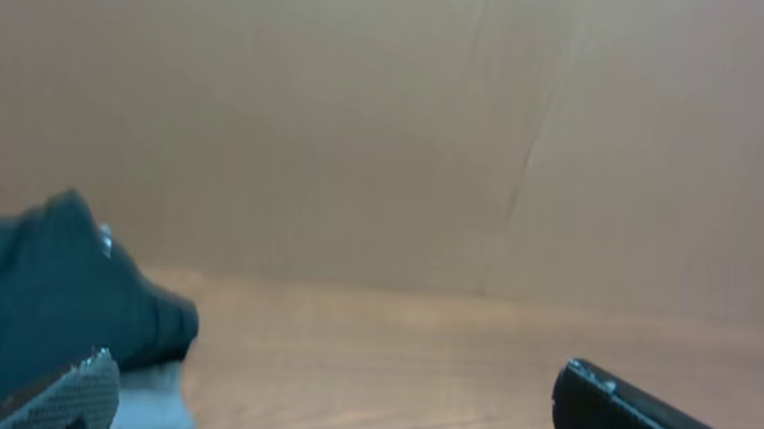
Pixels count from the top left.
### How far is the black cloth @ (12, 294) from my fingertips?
35.3cm

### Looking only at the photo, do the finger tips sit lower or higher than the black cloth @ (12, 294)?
lower

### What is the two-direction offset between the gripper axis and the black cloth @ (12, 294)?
left by 24.8cm, then down by 13.6cm

